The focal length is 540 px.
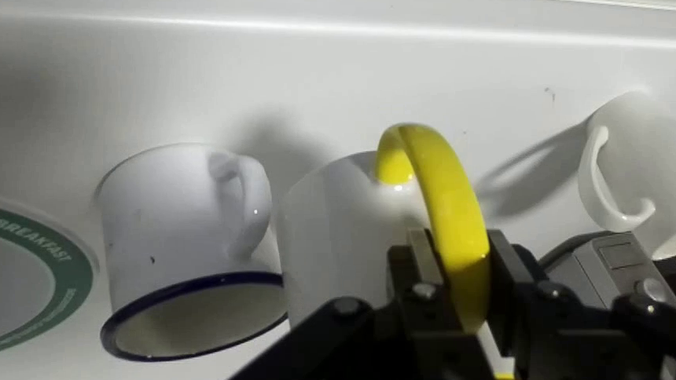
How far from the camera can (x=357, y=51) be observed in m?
0.25

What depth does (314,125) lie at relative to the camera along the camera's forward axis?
285 millimetres

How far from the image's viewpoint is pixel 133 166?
10.24 inches

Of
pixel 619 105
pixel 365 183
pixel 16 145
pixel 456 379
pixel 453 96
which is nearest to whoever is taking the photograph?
pixel 456 379

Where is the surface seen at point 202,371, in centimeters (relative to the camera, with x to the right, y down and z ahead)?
(-14.9, 20.1, 59.3)

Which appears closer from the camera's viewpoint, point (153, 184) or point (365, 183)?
point (365, 183)

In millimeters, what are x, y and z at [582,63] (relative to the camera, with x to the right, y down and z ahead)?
(146, -75, 319)

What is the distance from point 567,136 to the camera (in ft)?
1.29

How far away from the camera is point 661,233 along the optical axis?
32.7cm

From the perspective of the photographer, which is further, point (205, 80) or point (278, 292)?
point (278, 292)

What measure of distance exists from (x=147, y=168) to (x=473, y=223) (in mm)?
167

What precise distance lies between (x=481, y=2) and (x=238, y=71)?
0.453 ft

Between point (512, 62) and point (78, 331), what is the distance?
358 mm

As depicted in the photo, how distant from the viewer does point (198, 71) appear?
0.751 ft

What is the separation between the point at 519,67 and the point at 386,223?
0.536ft

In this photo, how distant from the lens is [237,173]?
25.9cm

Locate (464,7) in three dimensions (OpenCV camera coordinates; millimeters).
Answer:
(66, -94, 277)

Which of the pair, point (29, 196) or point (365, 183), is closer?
point (365, 183)

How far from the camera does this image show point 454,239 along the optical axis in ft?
0.49

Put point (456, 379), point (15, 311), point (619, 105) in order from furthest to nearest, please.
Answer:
point (619, 105) > point (15, 311) > point (456, 379)

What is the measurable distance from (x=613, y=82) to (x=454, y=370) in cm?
32.2

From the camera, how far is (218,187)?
0.25 m

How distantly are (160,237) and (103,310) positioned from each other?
0.638ft
